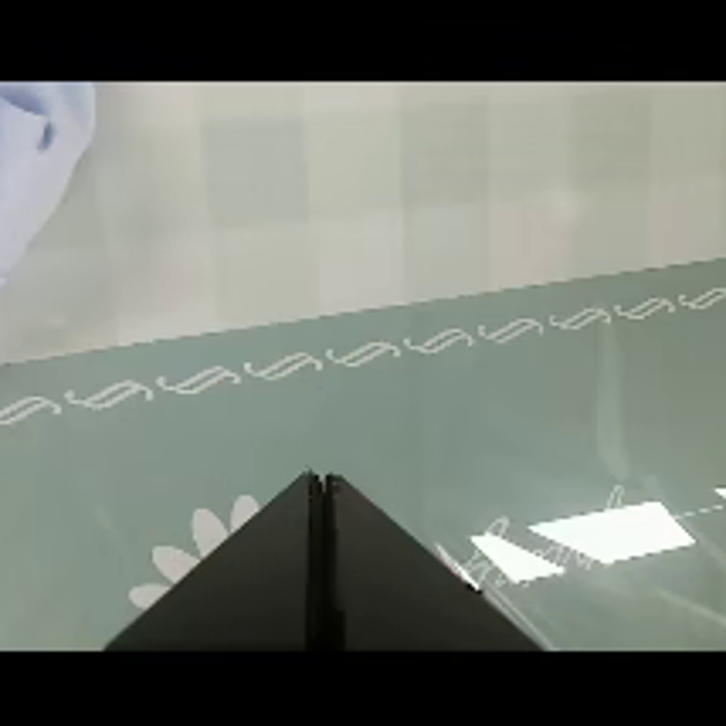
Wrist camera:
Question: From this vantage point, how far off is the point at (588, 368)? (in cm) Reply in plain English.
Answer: Approximately 37.9 cm.

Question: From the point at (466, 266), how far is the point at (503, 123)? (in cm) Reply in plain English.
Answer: Straight line: 5.9 cm.

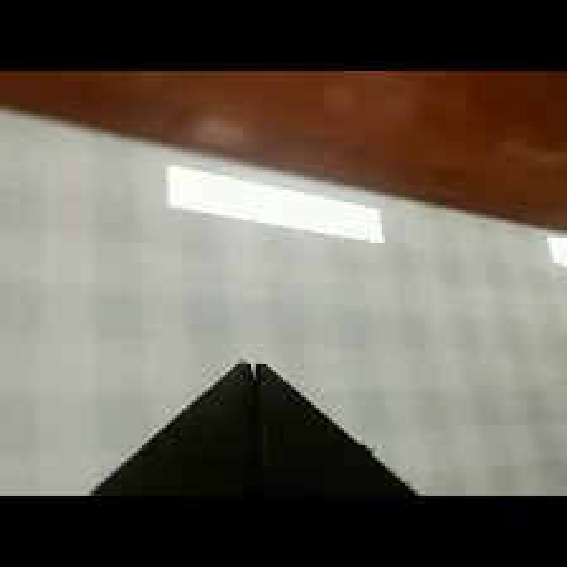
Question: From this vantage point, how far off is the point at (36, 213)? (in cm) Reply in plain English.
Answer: Approximately 45.8 cm.

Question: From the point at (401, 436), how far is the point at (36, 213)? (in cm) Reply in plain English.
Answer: Straight line: 36.3 cm.

